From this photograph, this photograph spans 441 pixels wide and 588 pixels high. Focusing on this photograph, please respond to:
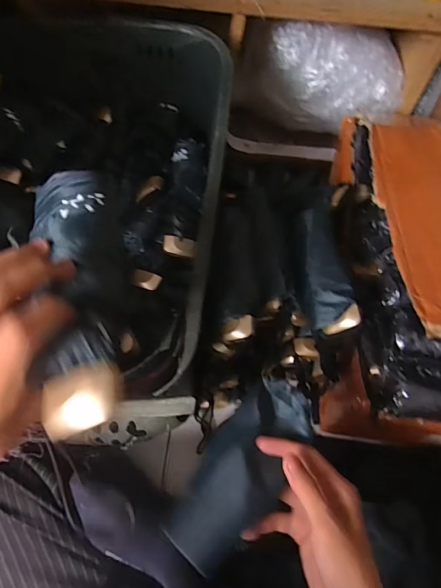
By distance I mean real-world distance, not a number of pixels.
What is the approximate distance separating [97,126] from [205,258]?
328mm

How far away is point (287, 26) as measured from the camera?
709mm

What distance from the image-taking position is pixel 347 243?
24.31 inches

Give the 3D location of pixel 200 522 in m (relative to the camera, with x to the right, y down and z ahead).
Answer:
(-0.016, 0.185, 0.320)

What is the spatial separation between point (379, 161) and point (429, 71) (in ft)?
0.967

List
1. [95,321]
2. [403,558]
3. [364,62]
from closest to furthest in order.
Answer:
[95,321], [403,558], [364,62]

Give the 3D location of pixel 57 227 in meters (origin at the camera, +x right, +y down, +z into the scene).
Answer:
(-0.106, -0.043, 0.257)

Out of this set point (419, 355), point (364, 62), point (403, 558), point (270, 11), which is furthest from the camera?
point (364, 62)

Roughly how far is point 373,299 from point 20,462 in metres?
0.515

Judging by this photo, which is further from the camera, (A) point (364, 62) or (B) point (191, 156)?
(A) point (364, 62)

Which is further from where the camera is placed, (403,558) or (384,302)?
(384,302)

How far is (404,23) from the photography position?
0.581 meters

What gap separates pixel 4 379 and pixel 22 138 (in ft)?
1.551

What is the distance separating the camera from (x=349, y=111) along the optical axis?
0.763m

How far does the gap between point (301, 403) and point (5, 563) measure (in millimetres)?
394

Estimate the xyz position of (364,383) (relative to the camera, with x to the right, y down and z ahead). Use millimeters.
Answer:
(184, 114, 507)

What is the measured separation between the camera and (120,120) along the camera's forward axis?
62.3 cm

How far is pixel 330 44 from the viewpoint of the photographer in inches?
27.72

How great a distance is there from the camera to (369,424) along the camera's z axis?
1.606 feet

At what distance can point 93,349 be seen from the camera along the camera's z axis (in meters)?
0.220

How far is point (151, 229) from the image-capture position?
591 mm

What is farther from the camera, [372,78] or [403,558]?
[372,78]

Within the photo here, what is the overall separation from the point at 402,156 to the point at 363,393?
12.82 inches
